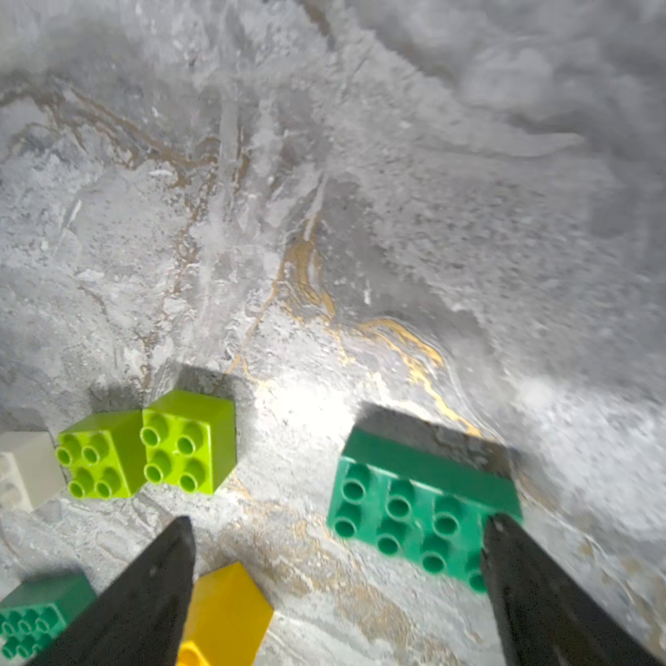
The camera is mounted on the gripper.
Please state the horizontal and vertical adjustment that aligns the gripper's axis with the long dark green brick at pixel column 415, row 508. 24 millimetres to the right, 22 millimetres down
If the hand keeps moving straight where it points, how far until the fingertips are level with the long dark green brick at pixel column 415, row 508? 26 millimetres
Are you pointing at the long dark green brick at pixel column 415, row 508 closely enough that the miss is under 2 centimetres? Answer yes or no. No
